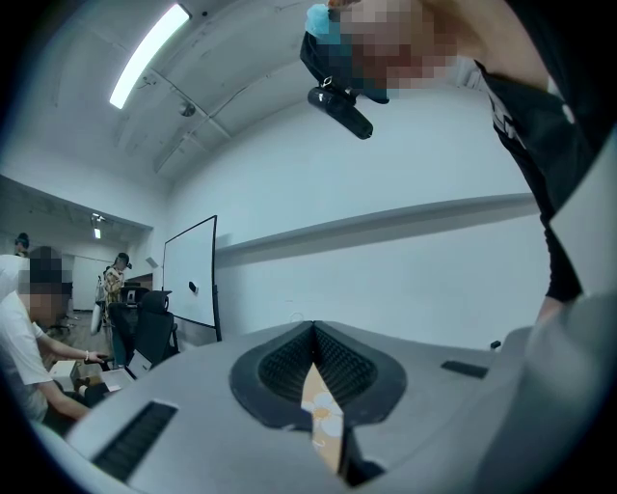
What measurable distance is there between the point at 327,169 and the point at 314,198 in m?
0.241

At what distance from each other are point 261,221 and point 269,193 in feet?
0.777

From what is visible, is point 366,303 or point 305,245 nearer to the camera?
point 366,303

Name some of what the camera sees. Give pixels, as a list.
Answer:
- seated worker (29, 363)

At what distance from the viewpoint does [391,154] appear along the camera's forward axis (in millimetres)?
804

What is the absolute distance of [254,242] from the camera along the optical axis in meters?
1.140

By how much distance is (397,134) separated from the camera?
0.806 meters

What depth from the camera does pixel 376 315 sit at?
2.696 ft

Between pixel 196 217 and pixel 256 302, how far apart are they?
1.265 m

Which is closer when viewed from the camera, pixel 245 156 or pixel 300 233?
pixel 300 233

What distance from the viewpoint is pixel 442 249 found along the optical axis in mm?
723

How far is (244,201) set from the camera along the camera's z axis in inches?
46.68

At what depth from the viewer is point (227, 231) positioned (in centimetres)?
120.6

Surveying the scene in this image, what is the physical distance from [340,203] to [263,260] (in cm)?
76.2

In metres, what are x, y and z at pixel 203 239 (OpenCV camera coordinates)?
(-0.894, -0.067, 1.072)

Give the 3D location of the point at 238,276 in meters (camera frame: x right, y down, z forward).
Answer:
(-0.664, 0.269, 1.268)

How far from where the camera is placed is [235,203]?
1224 mm

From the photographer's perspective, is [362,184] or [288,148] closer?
[362,184]
